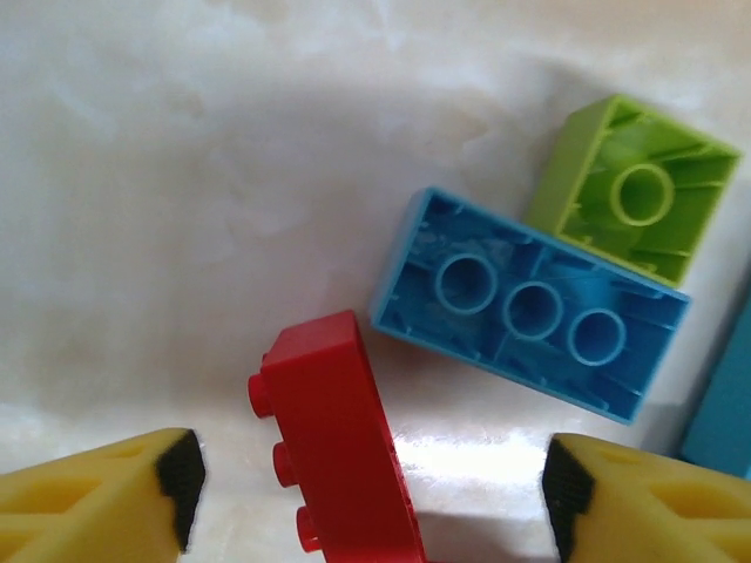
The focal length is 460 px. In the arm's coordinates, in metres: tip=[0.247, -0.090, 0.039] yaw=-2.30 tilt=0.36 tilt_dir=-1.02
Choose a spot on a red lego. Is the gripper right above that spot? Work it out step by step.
Red lego: pixel (313, 381)
Where the gripper would land: (371, 453)
Error right in the image: about -0.012 m
Error up in the image: about 0.018 m
Image right, in the arm's axes = (cos(yaw), sin(yaw)) = (cos(-2.30), sin(-2.30)) = (-0.666, -0.746)
Image up, in the arm's axes = (-sin(yaw), cos(yaw)) = (0.746, -0.666)
Move = error right * image right + error up * image up = -0.012 * (-0.666, -0.746) + 0.018 * (0.746, -0.666) = (0.021, -0.003) m
New position = tip + move = (0.247, -0.090) + (0.021, -0.003) = (0.268, -0.093) m
Length of the move = sqrt(0.021^2 + (-0.003)^2) = 0.021 m
Lined up (within 0.02 m)? 0.021 >= 0.02, so no
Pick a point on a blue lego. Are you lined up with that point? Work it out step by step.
Blue lego: pixel (478, 287)
Where the gripper would land: (371, 453)
Error right in the image: about 0.024 m
Error up in the image: about 0.033 m
Image right, in the arm's axes = (cos(yaw), sin(yaw)) = (cos(-2.30), sin(-2.30)) = (-0.666, -0.746)
Image up, in the arm's axes = (-sin(yaw), cos(yaw)) = (0.746, -0.666)
Move = error right * image right + error up * image up = 0.024 * (-0.666, -0.746) + 0.033 * (0.746, -0.666) = (0.009, -0.040) m
New position = tip + move = (0.247, -0.090) + (0.009, -0.040) = (0.256, -0.130) m
Length of the move = sqrt(0.009^2 + (-0.040)^2) = 0.041 m
Lined up (within 0.02 m)? 0.041 >= 0.02, so no
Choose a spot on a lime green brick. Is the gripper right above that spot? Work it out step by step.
Lime green brick: pixel (635, 181)
Where the gripper would land: (371, 453)
Error right in the image: about 0.061 m
Error up in the image: about 0.057 m
Image right, in the arm's axes = (cos(yaw), sin(yaw)) = (cos(-2.30), sin(-2.30)) = (-0.666, -0.746)
Image up, in the arm's axes = (-sin(yaw), cos(yaw)) = (0.746, -0.666)
Move = error right * image right + error up * image up = 0.061 * (-0.666, -0.746) + 0.057 * (0.746, -0.666) = (0.002, -0.083) m
New position = tip + move = (0.247, -0.090) + (0.002, -0.083) = (0.249, -0.173) m
Length of the move = sqrt(0.002^2 + (-0.083)^2) = 0.083 m
Lined up (within 0.02 m)? 0.083 >= 0.02, so no
